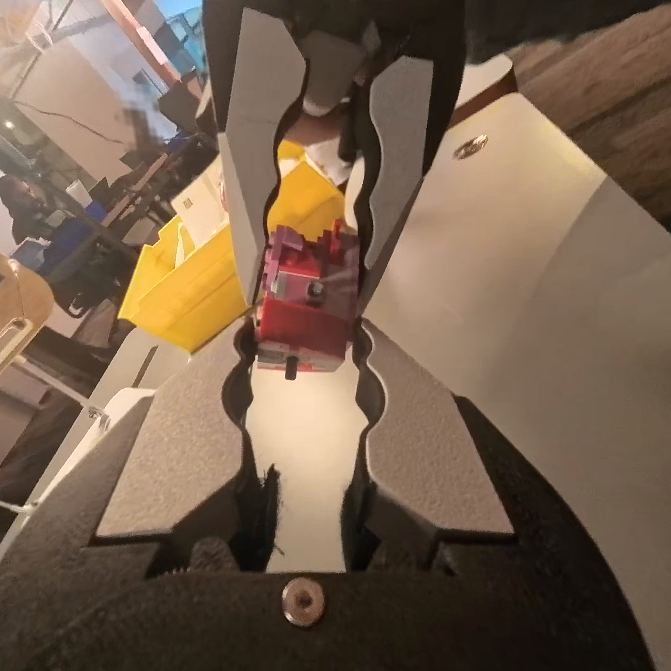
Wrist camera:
Compute the norm of the vector from the yellow bin located at (182,283) to the white table located at (527,301). Answer in a sentence.

The white table located at (527,301) lies at a distance from the yellow bin located at (182,283) of about 34.6 cm.

Depth-wise, the white table located at (527,301) or the yellow bin located at (182,283): which comes first? Answer in a sentence.

Weighing the white table located at (527,301) against the yellow bin located at (182,283) for camera distance, the nearer is the white table.

please estimate depth for point (418,508)
Answer in a sentence.

The photo places point (418,508) at a depth of 6.6 cm.

